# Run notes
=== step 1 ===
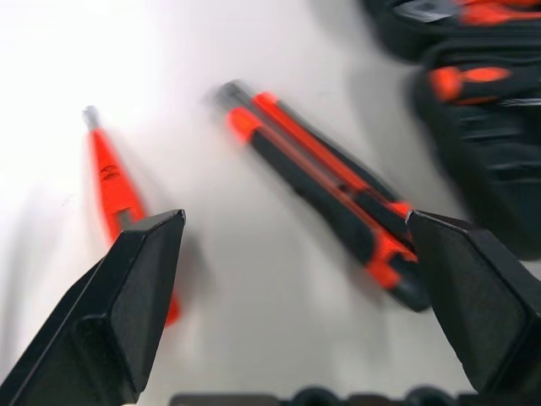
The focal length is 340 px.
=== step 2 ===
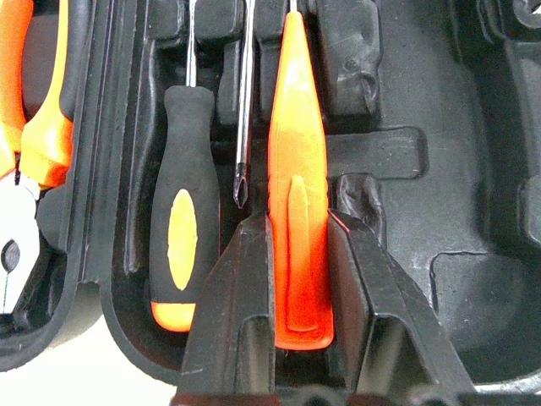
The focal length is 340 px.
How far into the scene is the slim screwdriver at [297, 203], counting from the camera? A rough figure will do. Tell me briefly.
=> Somewhere near 4 inches.
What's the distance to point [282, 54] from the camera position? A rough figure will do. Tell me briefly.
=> Roughly 4 inches from the viewpoint.
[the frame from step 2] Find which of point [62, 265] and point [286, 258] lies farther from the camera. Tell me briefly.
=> That would be point [62, 265].
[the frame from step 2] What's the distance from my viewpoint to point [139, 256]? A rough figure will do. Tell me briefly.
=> 4 inches from the camera.
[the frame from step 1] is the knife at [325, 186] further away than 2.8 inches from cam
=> yes
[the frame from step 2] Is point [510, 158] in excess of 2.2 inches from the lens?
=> yes
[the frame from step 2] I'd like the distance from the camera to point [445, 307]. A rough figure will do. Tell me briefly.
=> That's 4 inches.
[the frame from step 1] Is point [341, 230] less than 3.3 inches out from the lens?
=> no
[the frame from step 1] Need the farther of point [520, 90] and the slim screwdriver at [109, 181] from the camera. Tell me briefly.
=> I think point [520, 90].
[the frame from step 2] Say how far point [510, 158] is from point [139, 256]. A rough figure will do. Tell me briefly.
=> The distance is about 5 inches.
